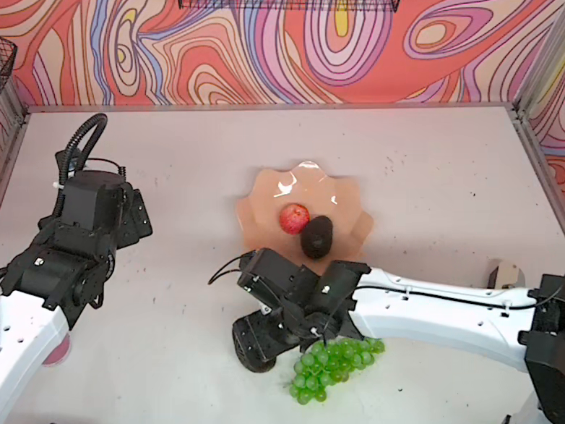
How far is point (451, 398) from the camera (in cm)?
83.6
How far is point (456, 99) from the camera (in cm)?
128.6
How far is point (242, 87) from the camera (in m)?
1.25
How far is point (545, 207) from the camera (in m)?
1.08
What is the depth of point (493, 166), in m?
1.15
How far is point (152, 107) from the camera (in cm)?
127.5
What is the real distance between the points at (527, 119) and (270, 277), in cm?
94.8
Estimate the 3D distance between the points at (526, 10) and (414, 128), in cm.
33.2
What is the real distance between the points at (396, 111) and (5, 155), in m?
0.91
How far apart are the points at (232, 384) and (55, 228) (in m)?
0.43
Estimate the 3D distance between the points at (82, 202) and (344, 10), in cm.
74.5
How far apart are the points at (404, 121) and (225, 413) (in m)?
0.75
